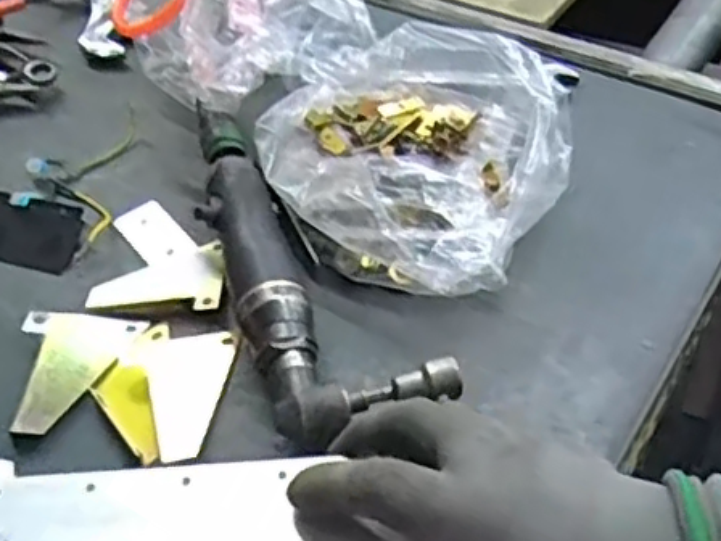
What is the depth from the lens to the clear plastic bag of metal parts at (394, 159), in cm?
56.5
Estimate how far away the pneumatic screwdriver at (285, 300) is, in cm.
54.5
